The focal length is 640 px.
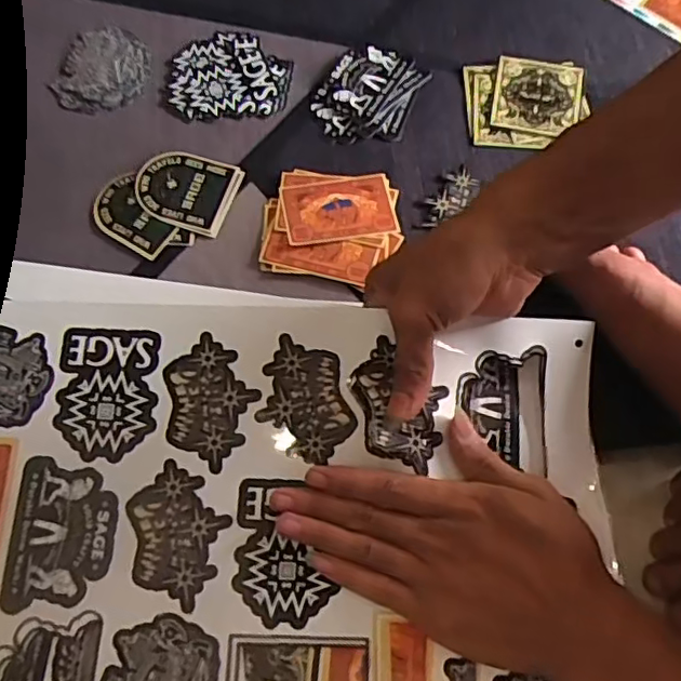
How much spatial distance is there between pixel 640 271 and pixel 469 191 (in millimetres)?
140

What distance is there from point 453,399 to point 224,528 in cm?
14.8

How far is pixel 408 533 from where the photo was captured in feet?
1.123

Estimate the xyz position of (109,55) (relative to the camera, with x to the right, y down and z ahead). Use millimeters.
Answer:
(-184, -227, 513)

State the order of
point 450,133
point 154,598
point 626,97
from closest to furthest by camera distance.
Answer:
1. point 626,97
2. point 154,598
3. point 450,133

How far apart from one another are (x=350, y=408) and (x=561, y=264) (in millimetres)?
140

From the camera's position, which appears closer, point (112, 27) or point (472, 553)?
point (472, 553)

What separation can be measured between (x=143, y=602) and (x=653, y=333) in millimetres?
314

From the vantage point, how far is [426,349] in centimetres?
34.5

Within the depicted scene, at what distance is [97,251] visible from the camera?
1.497 ft

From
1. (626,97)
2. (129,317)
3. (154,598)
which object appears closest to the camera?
(626,97)

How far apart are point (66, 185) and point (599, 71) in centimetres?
42.7

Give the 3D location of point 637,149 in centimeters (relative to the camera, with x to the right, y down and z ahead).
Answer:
(14.3, -9.2, 30.9)

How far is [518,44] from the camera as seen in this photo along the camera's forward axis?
529 millimetres

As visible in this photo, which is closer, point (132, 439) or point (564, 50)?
point (132, 439)

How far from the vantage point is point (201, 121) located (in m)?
0.498

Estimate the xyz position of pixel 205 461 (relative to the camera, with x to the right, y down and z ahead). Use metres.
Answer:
(-0.077, 0.069, 0.369)

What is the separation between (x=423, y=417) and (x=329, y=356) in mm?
65

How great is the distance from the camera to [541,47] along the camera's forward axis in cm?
53.1

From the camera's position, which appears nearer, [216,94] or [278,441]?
[278,441]

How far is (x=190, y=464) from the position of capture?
36.8 centimetres

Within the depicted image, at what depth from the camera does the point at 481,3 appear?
0.548m

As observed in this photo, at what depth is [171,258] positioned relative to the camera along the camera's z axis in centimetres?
45.4
